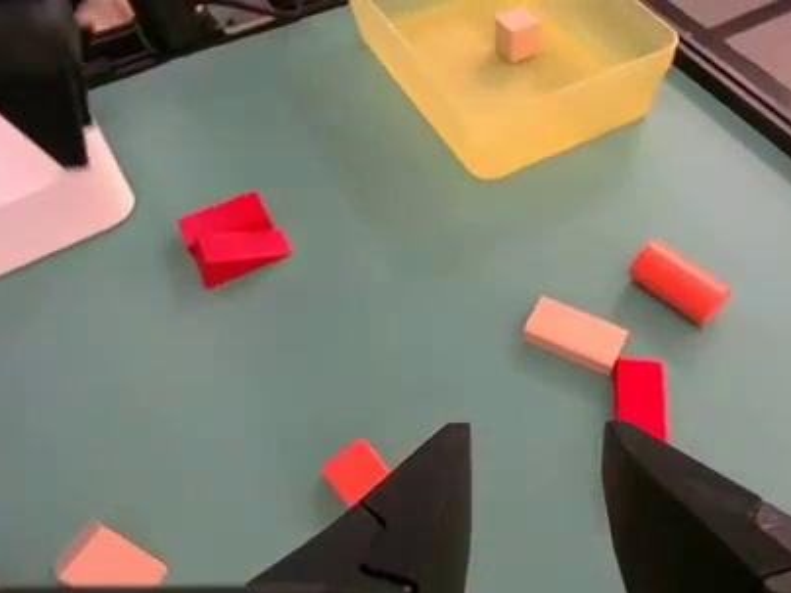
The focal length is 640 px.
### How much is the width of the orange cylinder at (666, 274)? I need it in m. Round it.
0.03 m.

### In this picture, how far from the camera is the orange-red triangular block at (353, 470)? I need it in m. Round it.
0.36 m.

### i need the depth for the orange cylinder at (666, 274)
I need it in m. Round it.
0.42 m.

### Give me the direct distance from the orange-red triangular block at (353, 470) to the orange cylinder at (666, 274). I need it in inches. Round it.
9 in.

